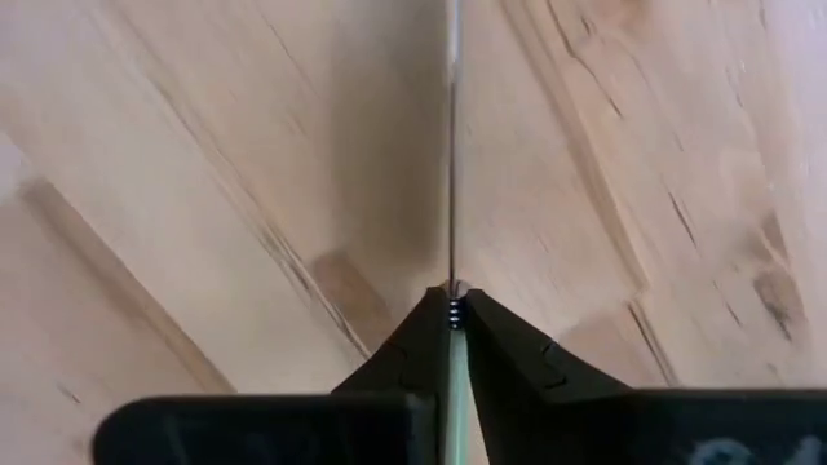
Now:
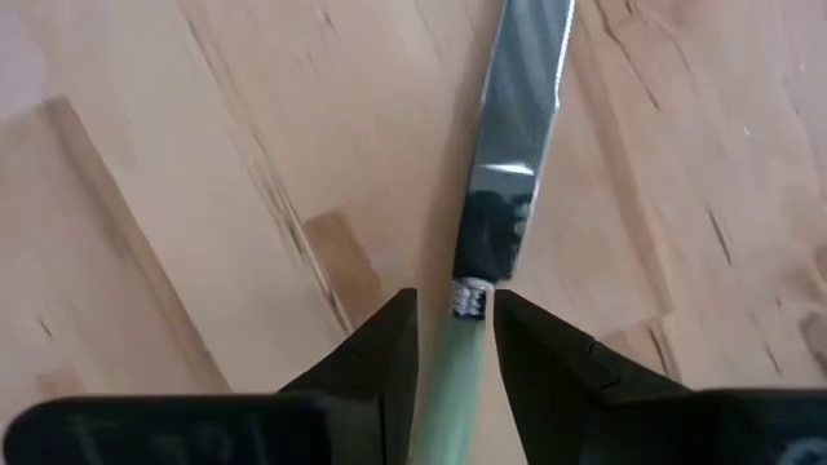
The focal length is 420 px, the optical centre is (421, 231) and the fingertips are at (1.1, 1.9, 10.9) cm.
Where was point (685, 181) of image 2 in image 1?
[649, 175]
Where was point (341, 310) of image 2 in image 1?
[353, 333]
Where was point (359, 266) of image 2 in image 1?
[364, 293]
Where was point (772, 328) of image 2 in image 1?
[731, 291]
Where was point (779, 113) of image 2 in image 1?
[727, 105]
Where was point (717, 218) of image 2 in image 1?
[679, 204]
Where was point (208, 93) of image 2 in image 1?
[194, 158]
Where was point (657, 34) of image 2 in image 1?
[613, 47]
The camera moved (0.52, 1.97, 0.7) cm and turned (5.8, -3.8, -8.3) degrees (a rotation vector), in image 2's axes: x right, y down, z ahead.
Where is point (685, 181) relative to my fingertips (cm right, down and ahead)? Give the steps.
In image 1: (649, 175)
Lens distortion: small
With the camera's turn undone = (649, 175) rotated by (-5.8, 3.8, 8.3) degrees = (688, 253)
Shift in y = 253 - 181 = 72 px
Pixels from centre = 253 - 231 = 22 px
Depth = (focal length × move down - pixels from centre × move ahead) / shift = (420 × 1.97 - 22 × 0.7) / 72 = (827.4 - 15.4) / 72 = 812 / 72 = 11.3 cm
Right of the camera = (x - centre x) × depth / focal length = (685 - 421) × 11.3 / 420 = 7.1 cm
Down from the camera = (y - centre y) × depth / focal length = (181 - 231) × 11.3 / 420 = -1.3 cm
From the fingertips = (right, down, depth) - fingertips = (7.1, -1.3, 11.3) - (1.1, 1.9, 10.9) = (6.0, -3.2, 0.4) cm
Is that point where the fingertips would close? no
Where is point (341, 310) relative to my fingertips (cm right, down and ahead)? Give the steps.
In image 1: (353, 333)
Lens distortion: small
With the camera's turn undone = (353, 333) rotated by (-5.8, 3.8, 8.3) degrees = (362, 369)
Shift in y = 369 - 310 = 59 px
Pixels from centre = 369 - 231 = 138 px
Depth = (focal length × move down - pixels from centre × move ahead) / shift = (420 × 1.97 - 138 × 0.7) / 59 = (827.4 - 96.6) / 59 = 730.8 / 59 = 12.4 cm
Right of the camera = (x - centre x) × depth / focal length = (341 - 421) × 12.4 / 420 = -2.4 cm
Down from the camera = (y - centre y) × depth / focal length = (310 - 231) × 12.4 / 420 = 2.3 cm
From the fingertips = (right, down, depth) - fingertips = (-2.4, 2.3, 12.4) - (1.1, 1.9, 10.9) = (-3.5, 0.4, 1.5) cm
Is that point where the fingertips would close? maybe
